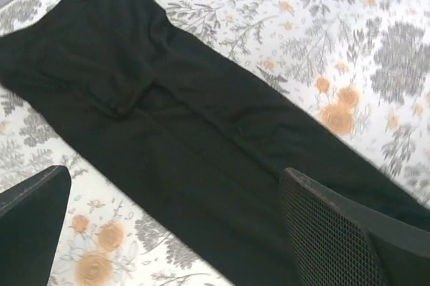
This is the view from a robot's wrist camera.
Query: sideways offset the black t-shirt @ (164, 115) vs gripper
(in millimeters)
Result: Left by 14 millimeters.
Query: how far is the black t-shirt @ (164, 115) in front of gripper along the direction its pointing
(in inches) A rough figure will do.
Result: About 10 inches.
